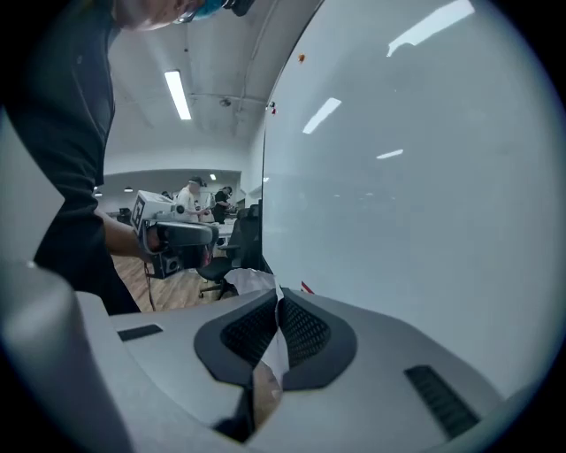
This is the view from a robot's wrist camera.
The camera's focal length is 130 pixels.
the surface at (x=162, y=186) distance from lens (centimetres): 336.6
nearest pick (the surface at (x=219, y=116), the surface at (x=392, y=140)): surface at (x=392, y=140)
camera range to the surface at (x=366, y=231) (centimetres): 14.6
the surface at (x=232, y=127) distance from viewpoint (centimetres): 298.7
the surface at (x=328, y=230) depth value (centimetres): 21.5
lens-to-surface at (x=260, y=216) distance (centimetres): 77.4
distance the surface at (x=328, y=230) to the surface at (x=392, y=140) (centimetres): 15.3
